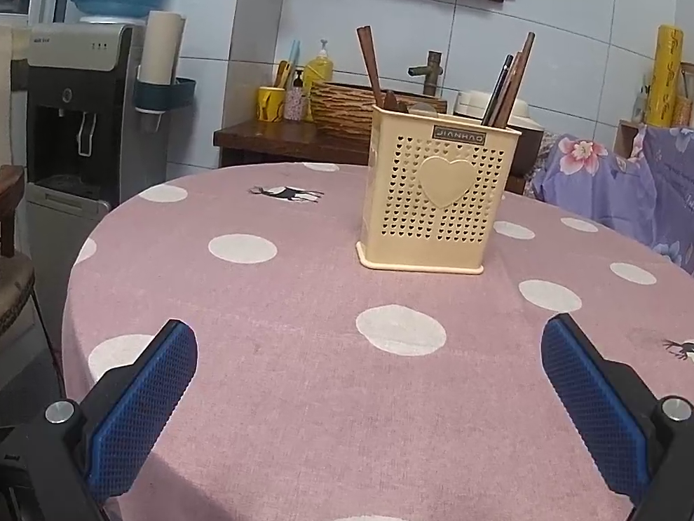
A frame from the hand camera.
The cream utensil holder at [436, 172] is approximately 5.4 in in width.
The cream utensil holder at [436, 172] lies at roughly 15.7 in from the camera.
